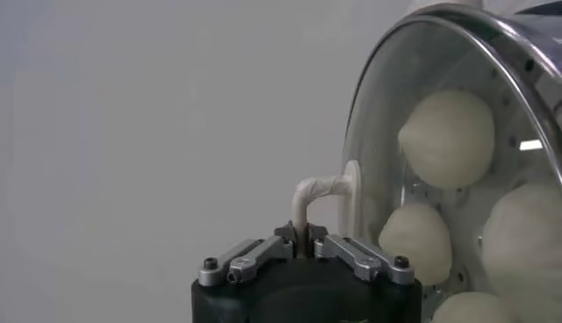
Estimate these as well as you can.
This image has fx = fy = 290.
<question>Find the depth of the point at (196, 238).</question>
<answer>18.1 inches</answer>
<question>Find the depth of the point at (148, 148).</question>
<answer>18.2 inches</answer>
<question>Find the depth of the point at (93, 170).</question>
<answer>18.1 inches</answer>
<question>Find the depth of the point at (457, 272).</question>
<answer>9.6 inches</answer>
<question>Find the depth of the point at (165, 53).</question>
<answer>18.9 inches</answer>
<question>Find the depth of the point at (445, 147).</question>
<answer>8.1 inches</answer>
